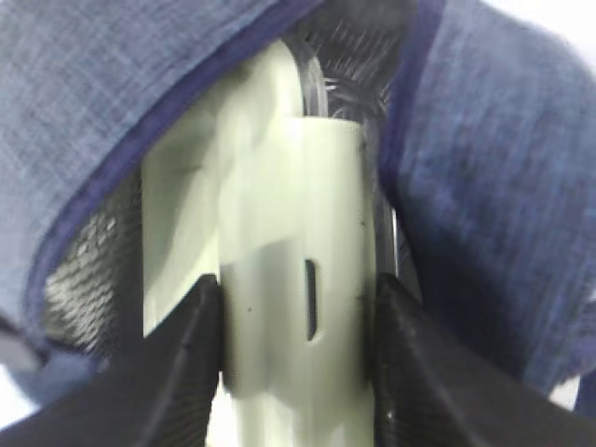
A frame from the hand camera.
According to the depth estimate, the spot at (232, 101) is 10 centimetres from the camera.
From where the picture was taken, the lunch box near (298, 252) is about 9 centimetres away.
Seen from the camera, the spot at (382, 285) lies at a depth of 11 centimetres.
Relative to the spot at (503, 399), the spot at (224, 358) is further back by 4 centimetres.
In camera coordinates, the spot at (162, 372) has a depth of 7 centimetres.
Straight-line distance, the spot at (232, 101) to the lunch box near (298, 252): 4 centimetres.
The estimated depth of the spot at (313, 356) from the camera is 9 centimetres.
